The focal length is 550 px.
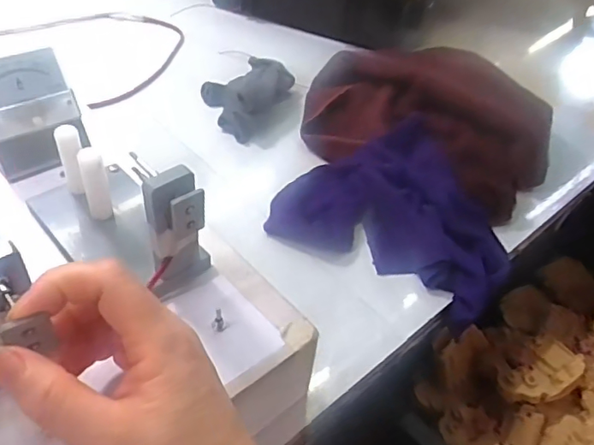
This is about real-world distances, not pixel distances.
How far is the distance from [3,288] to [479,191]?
416mm

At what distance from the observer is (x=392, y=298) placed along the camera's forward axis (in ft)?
1.470

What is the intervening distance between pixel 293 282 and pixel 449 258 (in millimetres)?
131

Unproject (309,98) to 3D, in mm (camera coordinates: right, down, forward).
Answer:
(14, -144, 637)

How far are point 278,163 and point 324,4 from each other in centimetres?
30.1

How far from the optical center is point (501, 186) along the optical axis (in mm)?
544

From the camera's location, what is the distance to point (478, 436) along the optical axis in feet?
2.063

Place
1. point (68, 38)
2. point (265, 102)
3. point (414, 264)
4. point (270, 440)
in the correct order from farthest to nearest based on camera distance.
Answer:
point (68, 38), point (265, 102), point (414, 264), point (270, 440)

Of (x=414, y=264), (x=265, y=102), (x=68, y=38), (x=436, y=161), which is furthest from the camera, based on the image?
(x=68, y=38)

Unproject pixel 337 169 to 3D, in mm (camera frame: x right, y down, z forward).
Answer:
(39, -51, 528)

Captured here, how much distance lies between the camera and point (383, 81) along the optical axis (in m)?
0.611

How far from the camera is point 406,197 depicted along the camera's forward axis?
1.631 feet

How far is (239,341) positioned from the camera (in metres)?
0.323

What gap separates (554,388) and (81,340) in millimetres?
548

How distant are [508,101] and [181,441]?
49.9 centimetres

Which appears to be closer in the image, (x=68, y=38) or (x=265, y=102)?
(x=265, y=102)

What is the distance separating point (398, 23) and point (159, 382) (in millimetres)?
652

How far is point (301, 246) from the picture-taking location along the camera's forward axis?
18.59 inches

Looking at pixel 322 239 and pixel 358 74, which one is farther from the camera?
pixel 358 74

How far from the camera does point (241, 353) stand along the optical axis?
0.316 m

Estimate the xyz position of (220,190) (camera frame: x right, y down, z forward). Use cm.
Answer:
(-7.4, -3.1, 52.7)

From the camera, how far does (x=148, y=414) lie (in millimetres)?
222

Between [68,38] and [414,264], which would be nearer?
[414,264]
